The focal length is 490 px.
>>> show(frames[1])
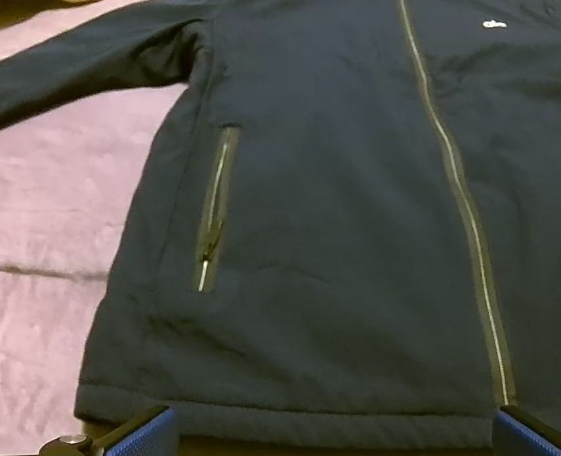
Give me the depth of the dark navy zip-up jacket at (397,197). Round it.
About 0.33 metres from the camera.

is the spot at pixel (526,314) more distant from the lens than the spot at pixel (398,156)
No

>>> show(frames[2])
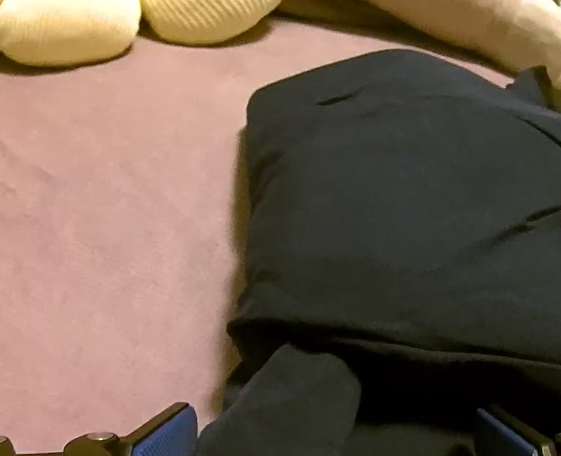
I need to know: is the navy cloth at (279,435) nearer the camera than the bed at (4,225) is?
Yes

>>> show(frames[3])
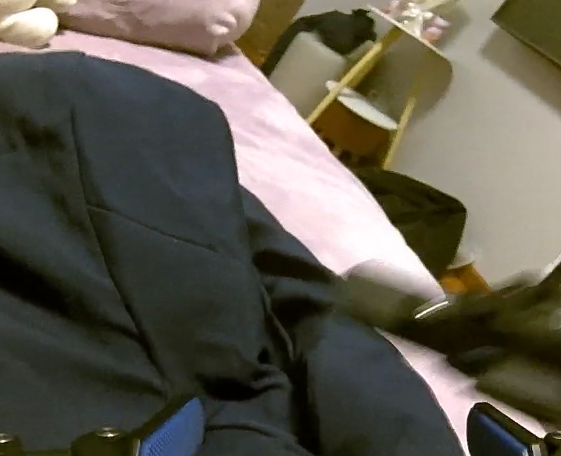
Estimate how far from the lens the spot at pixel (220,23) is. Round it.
Somewhere near 0.77 metres.

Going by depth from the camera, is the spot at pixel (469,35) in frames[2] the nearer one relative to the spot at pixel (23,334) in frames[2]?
No

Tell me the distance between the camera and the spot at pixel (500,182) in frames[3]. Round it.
About 1.86 metres.

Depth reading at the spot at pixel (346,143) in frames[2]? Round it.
Maybe 0.21 metres.

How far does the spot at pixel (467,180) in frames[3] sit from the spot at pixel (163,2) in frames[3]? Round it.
Straight line: 1.61 metres.

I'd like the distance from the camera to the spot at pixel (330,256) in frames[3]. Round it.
The camera is 0.48 metres from the spot at pixel (330,256) in frames[3].

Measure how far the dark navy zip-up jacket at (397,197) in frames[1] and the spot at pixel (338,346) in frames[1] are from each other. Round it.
I get 0.12 metres.

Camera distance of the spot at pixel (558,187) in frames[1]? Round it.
0.34 metres or so.

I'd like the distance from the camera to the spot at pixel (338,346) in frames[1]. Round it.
0.25 metres from the camera.

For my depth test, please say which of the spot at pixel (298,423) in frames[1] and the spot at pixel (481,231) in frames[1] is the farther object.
The spot at pixel (481,231) in frames[1], by depth.

